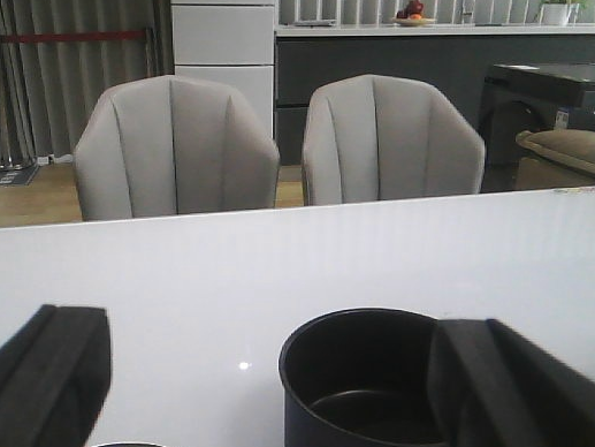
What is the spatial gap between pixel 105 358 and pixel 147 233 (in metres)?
0.795

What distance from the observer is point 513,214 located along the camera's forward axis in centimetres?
98.6

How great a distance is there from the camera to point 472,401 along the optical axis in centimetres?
9.3

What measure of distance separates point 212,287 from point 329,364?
0.256 meters

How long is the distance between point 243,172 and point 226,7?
1.970 metres

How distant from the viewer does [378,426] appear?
1.620ft

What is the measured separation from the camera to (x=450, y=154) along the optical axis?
4.736 ft

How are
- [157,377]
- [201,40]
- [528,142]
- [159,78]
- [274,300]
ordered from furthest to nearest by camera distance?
[201,40], [528,142], [159,78], [274,300], [157,377]

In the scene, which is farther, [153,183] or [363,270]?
[153,183]

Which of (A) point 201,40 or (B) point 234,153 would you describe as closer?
(B) point 234,153

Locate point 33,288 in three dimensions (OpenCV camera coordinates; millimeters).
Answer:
(-333, 82, 705)

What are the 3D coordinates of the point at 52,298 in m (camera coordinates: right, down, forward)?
(-0.300, 0.092, 0.683)

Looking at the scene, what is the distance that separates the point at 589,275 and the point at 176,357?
55.4 centimetres

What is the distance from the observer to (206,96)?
1380mm

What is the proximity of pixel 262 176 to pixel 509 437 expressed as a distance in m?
1.273

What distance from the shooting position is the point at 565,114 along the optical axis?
6.591ft

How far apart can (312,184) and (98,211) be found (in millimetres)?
498

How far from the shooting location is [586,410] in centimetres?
7.8

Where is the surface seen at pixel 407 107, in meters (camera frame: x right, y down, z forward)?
(0.285, -0.299, 1.471)

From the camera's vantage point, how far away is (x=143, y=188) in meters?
1.355

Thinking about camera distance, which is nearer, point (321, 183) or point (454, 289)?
point (454, 289)

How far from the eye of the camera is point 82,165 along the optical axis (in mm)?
1225

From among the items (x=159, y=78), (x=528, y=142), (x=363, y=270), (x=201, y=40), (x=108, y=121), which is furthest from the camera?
(x=201, y=40)
